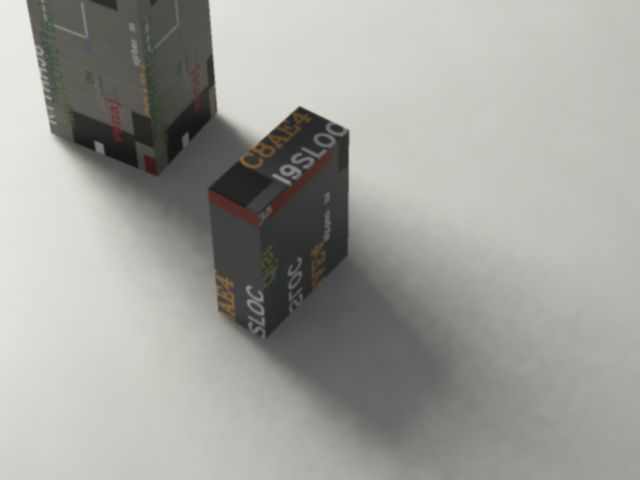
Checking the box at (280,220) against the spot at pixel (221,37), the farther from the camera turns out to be the spot at pixel (221,37).
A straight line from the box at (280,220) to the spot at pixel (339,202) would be 5.4 cm long.
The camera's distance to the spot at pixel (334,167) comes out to 71.1 cm.
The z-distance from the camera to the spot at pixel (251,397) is 70.8 cm.
